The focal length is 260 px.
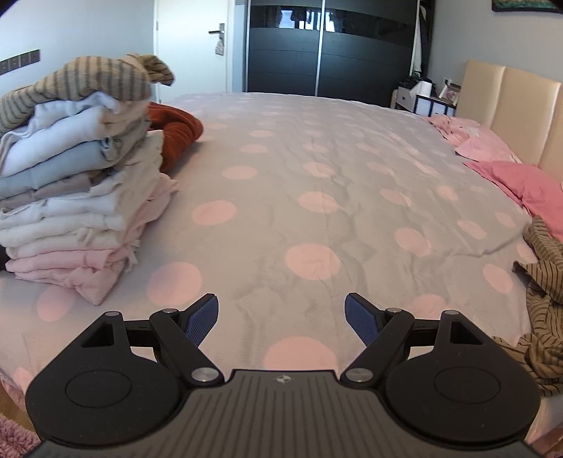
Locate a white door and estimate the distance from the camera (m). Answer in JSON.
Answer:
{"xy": [194, 42], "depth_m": 1.934}

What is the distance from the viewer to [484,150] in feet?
2.693

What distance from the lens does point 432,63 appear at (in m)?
1.761

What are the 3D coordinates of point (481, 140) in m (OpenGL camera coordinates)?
(0.929, 0.429, -0.895)

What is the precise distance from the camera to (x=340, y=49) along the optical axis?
1910mm

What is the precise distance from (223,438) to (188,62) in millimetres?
2818

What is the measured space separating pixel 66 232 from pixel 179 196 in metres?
0.228

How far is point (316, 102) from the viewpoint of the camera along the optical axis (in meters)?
1.286

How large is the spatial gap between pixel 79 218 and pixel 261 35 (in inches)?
97.74

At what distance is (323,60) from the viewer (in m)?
2.006

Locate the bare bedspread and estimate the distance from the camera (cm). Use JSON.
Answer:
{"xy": [299, 169], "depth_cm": 55.9}

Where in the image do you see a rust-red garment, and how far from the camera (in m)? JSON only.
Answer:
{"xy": [179, 132], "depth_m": 0.510}

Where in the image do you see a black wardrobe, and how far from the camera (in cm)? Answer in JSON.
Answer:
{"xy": [327, 46], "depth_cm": 191.8}

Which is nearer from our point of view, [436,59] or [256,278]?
[256,278]

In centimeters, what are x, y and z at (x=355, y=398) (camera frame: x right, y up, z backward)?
(1.7, -3.8, -5.0)

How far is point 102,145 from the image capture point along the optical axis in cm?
19.9

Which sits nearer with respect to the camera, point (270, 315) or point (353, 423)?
point (353, 423)

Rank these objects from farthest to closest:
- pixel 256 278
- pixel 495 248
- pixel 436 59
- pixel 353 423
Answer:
pixel 436 59 → pixel 495 248 → pixel 256 278 → pixel 353 423

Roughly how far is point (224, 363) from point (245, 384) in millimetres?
194

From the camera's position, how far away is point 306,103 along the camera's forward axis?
124.6cm

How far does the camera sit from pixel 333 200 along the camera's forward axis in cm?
46.6

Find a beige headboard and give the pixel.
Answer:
(510, 106)
